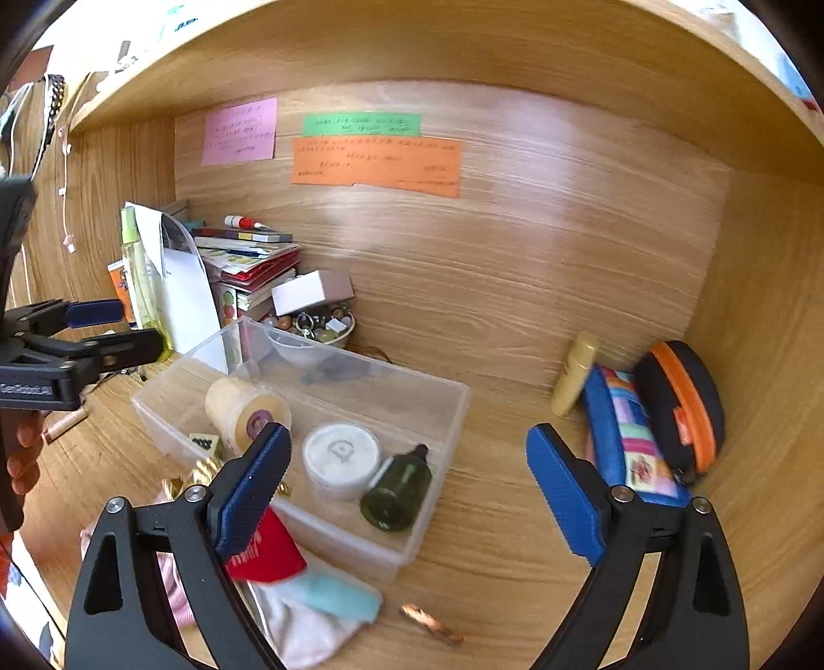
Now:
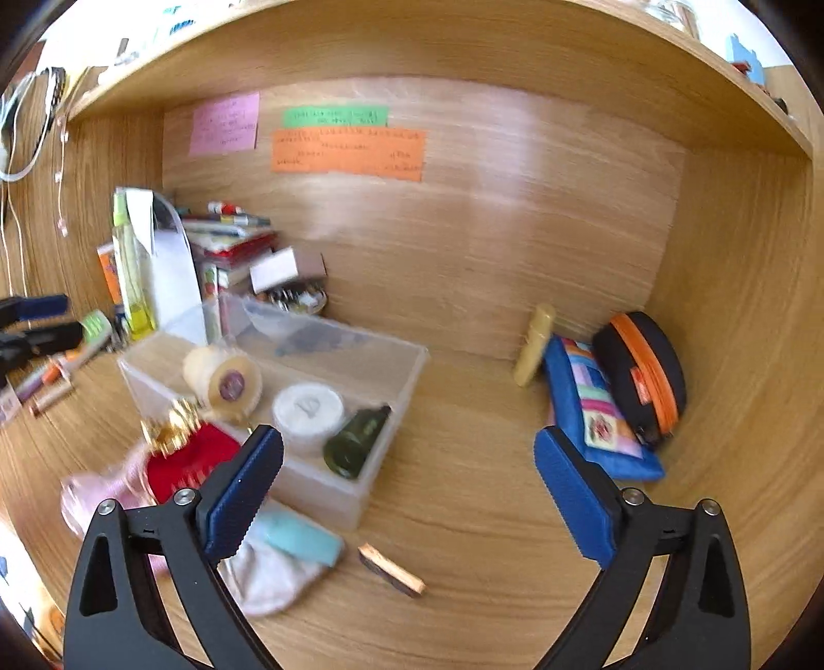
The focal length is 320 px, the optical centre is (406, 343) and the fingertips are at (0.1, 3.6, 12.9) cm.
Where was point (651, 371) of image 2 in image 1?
[690, 404]
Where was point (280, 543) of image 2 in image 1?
[320, 605]
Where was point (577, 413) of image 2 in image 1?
[618, 452]
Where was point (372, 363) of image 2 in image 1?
[408, 399]
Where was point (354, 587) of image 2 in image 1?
[392, 638]
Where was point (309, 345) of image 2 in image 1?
[340, 374]
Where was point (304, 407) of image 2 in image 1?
[337, 452]
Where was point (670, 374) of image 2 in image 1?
[709, 409]
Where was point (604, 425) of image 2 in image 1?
[644, 467]
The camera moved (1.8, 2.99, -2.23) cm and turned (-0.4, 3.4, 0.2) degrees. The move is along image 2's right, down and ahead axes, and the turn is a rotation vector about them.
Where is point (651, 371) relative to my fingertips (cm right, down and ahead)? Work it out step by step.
Match in image 1: (690, 404)
Lens distortion: too large to triangulate
Estimated depth ≈ 22.4 cm
Right of the camera ≈ 21.9 cm
Down from the camera ≈ 2.5 cm
Offset = (right, down, depth) − fingertips = (21.9, 2.5, 22.4) − (0.1, 3.6, 12.9) = (21.8, -1.1, 9.5) cm
Would the fingertips close on that exact spot? no
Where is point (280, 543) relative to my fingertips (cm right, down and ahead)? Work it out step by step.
Match in image 1: (320, 605)
Lens distortion: too large to triangulate
Estimated depth ≈ 15.7 cm
Right of the camera ≈ -7.7 cm
Down from the camera ≈ 12.3 cm
Offset = (right, down, depth) − fingertips = (-7.7, 12.3, 15.7) − (0.1, 3.6, 12.9) = (-7.8, 8.7, 2.8) cm
Would the fingertips close on that exact spot? no
